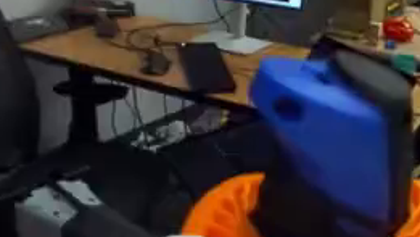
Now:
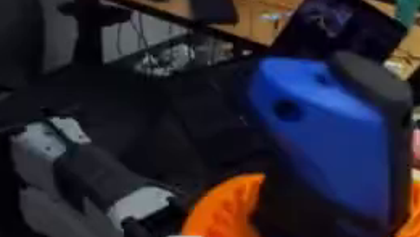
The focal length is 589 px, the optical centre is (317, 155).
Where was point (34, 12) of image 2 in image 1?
[29, 94]
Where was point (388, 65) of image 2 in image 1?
hidden
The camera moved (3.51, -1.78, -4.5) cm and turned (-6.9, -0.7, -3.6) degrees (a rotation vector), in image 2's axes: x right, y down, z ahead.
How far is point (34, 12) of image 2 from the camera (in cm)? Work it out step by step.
Same point in image 1: (29, 94)
Lens distortion: small
Corrected for the turn = (29, 94) rotated by (6.9, 0.7, 3.6) degrees = (38, 3)
Shift in y = 3 - 12 = -9 px, too small to triangulate
Depth: about 187.2 cm
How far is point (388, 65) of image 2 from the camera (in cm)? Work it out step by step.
Same point in image 1: hidden, so can't triangulate
Depth: about 156.4 cm
